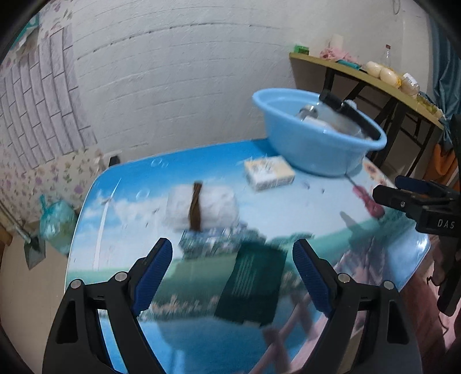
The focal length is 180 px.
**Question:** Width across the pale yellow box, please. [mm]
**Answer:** approximately 68 mm

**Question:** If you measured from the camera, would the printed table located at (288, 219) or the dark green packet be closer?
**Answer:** the dark green packet

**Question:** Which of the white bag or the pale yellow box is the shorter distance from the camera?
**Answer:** the white bag

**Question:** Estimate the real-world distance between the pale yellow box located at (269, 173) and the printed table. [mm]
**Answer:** approximately 69 mm

